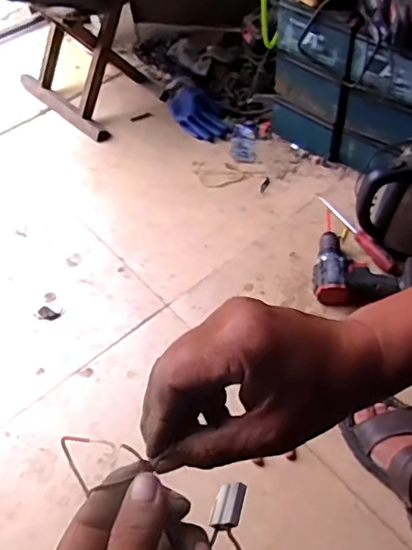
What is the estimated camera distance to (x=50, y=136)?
1295 millimetres

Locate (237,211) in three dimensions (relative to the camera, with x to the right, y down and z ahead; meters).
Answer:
(0.067, -0.127, 1.136)

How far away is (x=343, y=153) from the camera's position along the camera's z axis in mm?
1164

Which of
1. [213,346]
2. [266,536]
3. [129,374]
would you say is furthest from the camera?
[129,374]

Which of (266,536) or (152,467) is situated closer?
(152,467)

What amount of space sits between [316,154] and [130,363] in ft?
1.959

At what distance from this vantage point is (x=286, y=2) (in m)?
1.025

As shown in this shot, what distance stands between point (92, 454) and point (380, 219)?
2.039ft

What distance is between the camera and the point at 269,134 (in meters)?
1.256

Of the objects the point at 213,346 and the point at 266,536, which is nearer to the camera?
the point at 213,346

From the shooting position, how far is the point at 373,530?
30.05 inches

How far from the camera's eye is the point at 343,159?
1.174 m

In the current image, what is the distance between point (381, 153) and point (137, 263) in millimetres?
535

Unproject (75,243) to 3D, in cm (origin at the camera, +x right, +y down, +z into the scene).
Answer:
(-23.9, -5.6, 110.6)

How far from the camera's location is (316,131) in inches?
46.04

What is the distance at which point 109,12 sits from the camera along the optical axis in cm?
109.5

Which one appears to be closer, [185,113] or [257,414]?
[257,414]

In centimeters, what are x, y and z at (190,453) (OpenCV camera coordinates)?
(-0.8, 9.6, 30.0)

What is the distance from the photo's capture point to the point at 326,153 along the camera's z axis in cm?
117.3

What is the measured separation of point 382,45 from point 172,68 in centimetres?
58.7

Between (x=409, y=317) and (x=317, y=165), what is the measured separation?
0.915m

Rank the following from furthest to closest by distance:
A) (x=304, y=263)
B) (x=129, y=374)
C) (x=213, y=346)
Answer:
(x=304, y=263) → (x=129, y=374) → (x=213, y=346)

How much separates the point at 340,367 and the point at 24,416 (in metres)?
0.730
